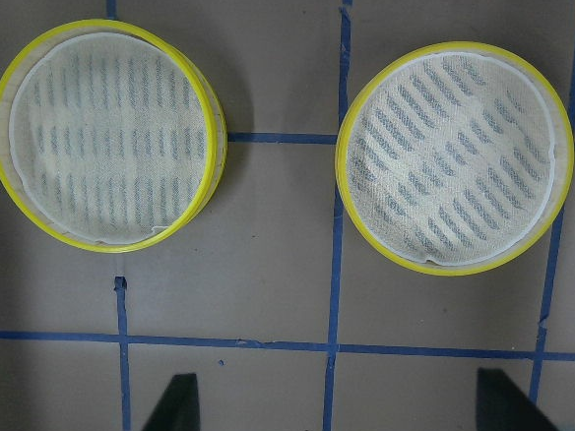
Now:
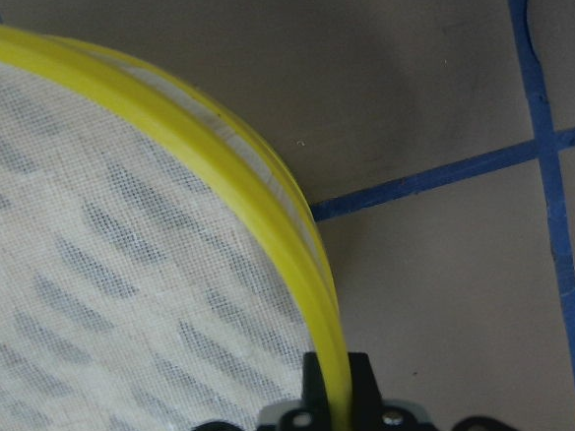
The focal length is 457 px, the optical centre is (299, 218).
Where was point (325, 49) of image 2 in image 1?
[254, 63]
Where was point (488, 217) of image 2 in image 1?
[308, 165]
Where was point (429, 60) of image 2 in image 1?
[298, 83]
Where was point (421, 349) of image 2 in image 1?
[260, 223]
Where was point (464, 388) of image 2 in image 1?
[276, 252]
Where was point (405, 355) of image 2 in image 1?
[251, 224]
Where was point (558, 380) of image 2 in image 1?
[323, 263]
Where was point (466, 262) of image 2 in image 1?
[292, 184]
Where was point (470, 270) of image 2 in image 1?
[293, 189]
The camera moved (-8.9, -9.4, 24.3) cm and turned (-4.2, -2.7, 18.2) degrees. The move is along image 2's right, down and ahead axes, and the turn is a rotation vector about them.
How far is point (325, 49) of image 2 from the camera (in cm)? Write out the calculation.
Same point in image 1: (254, 63)
Lens distortion: small
With the camera's turn undone = (254, 63) rotated by (4.2, 2.7, -18.2) degrees = (222, 45)
Parallax in x = 222 - 325 = -103 px
Pixels from centre = 222 - 299 = -77 px
Depth = (focal length × move right - pixels from centre × move ahead) / parallax = (457 × (-8.9) - (-77) × 24.3) / (-103) = (-4067.3 - (-1871.1)) / (-103) = -2196.2 / (-103) = 21.3 cm
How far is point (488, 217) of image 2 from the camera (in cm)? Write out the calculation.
Same point in image 1: (308, 165)
Lens distortion: small
With the camera's turn undone = (308, 165) rotated by (4.2, 2.7, -18.2) degrees = (307, 128)
Parallax in x = 307 - 488 = -181 px
Pixels from centre = 307 - 299 = 8 px
Depth = (focal length × move right - pixels from centre × move ahead) / parallax = (457 × (-8.9) - 8 × 24.3) / (-181) = (-4067.3 - 194.4) / (-181) = -4261.7 / (-181) = 23.5 cm
